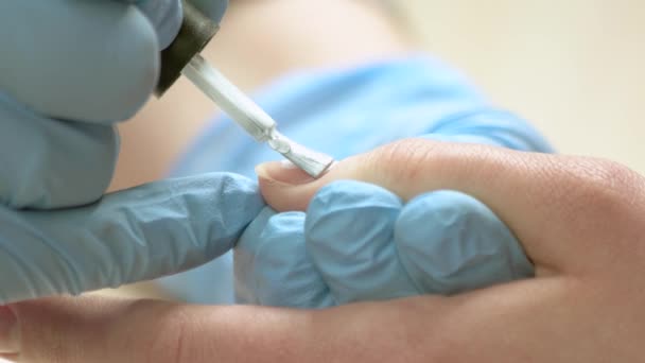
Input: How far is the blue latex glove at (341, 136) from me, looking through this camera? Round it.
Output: Roughly 23cm.
